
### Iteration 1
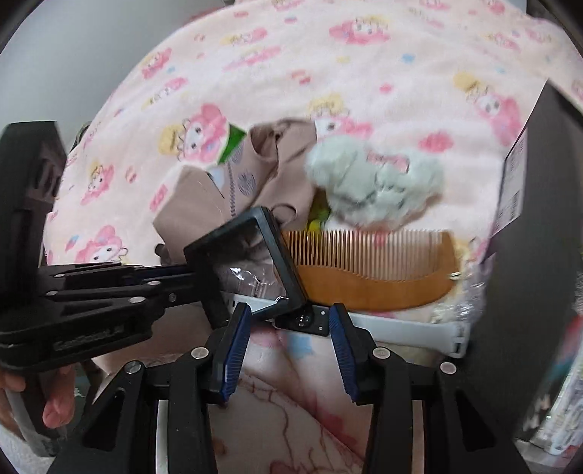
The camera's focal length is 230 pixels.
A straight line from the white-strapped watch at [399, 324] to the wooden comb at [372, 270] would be 40 millimetres long.
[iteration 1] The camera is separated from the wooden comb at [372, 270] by 141 millimetres.

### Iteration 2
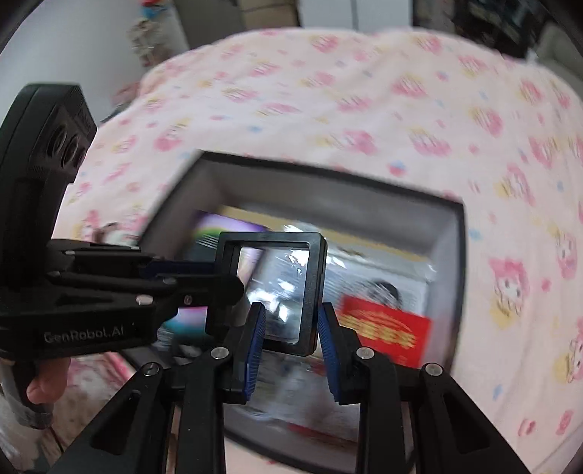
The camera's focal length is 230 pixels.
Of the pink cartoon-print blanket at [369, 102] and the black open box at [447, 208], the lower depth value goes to the black open box.
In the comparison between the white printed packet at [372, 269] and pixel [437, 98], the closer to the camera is the white printed packet at [372, 269].
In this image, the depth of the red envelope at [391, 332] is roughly 187 millimetres.
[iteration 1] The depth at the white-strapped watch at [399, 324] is 130 millimetres.
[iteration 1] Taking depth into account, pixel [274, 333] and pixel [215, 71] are 361 millimetres apart.
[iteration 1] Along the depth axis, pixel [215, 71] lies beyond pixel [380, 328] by 145 millimetres.
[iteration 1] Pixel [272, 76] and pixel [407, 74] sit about 164 millimetres from each other.
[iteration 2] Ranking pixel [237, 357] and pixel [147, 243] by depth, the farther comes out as pixel [147, 243].
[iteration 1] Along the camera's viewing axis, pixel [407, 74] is 195 millimetres out.
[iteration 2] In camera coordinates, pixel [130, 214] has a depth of 373 millimetres.
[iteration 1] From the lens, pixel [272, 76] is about 243 millimetres away.
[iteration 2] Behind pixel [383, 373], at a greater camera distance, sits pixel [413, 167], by 270 millimetres.
